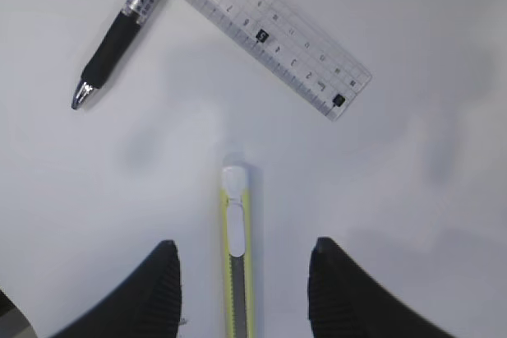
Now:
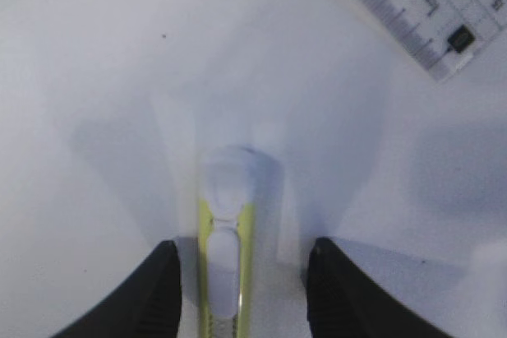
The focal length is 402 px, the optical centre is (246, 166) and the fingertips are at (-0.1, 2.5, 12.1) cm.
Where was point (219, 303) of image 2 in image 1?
[234, 247]
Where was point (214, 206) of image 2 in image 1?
[228, 192]
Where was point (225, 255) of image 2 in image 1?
[236, 218]
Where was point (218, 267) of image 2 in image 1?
[232, 226]
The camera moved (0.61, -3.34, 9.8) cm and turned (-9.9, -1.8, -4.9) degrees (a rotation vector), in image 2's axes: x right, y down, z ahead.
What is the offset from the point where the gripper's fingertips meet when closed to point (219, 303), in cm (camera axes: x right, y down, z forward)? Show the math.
Same point in image 1: (234, 247)
Lens distortion: small
With the camera's turn undone = (234, 247) rotated by (9.9, 1.8, 4.9) degrees = (243, 176)
Disparity in y = 176 - 303 = -127 px
Pixels from centre = 176 - 166 = 10 px
Depth = (focal length * move down - pixels from centre * move ahead) / disparity = (402 * (-3.34) - 10 * 9.8) / (-127) = (-1342.68 - 98) / (-127) = -1440.68 / (-127) = 11.3 cm
Right of the camera = (x - centre x) * depth / focal length = (219 - 246) * 11.3 / 402 = -0.8 cm
Down from the camera = (y - centre y) * depth / focal length = (303 - 166) * 11.3 / 402 = 3.9 cm
Offset = (right, down, depth) - fingertips = (-0.8, 3.9, 11.3) - (-0.1, 2.5, 12.1) = (-0.7, 1.4, -0.8) cm
Between the fingers? yes
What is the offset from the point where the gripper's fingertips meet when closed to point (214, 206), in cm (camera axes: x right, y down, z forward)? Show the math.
Same point in image 1: (228, 192)
Lens distortion: small
With the camera's turn undone = (228, 192) rotated by (9.9, 1.8, 4.9) degrees = (241, 121)
Disparity in y = 121 - 206 = -85 px
Pixels from centre = 121 - 166 = -45 px
Depth = (focal length * move down - pixels from centre * move ahead) / disparity = (402 * (-3.34) - (-45) * 9.8) / (-85) = (-1342.68 - (-441)) / (-85) = -901.68 / (-85) = 10.6 cm
Right of the camera = (x - centre x) * depth / focal length = (214 - 246) * 10.6 / 402 = -0.8 cm
Down from the camera = (y - centre y) * depth / focal length = (206 - 166) * 10.6 / 402 = 1.1 cm
Offset = (right, down, depth) - fingertips = (-0.8, 1.1, 10.6) - (-0.1, 2.5, 12.1) = (-0.7, -1.4, -1.5) cm
Between the fingers? no
